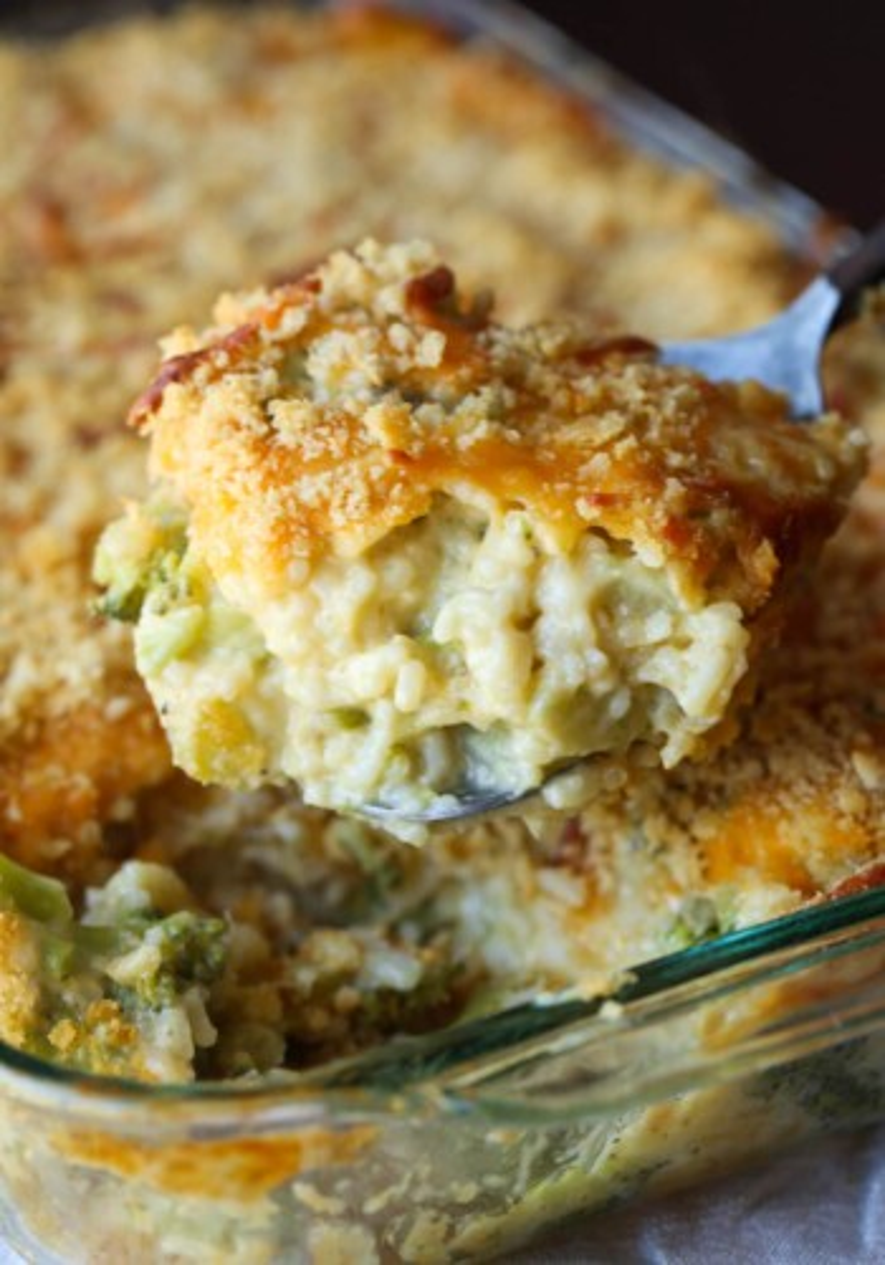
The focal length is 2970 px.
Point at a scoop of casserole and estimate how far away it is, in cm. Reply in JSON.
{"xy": [453, 537], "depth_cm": 39.0}
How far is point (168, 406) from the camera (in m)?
0.405
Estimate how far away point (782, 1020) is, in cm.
36.8
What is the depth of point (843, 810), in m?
0.415
